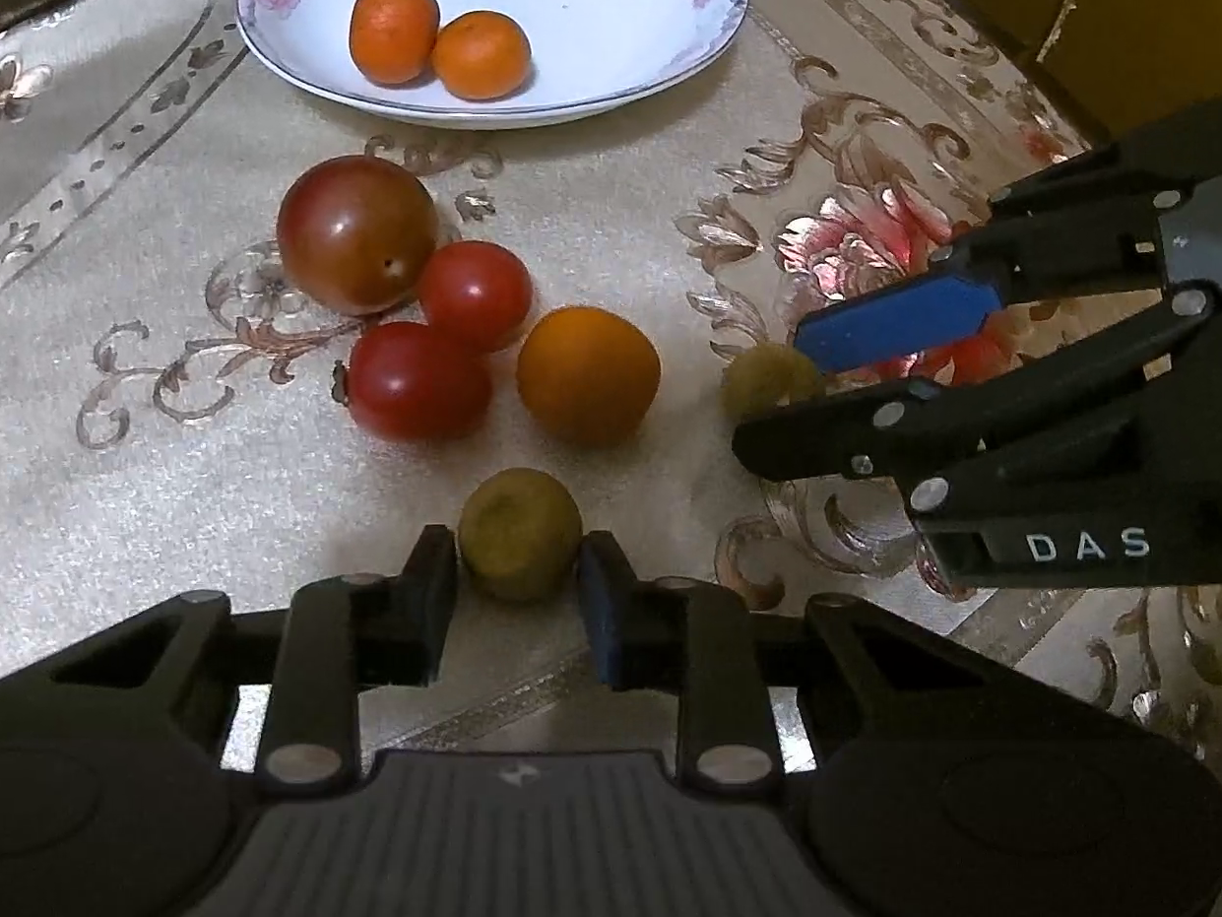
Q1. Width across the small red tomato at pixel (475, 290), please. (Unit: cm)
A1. 2.7

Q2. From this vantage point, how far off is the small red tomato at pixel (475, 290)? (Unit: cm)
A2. 17.3

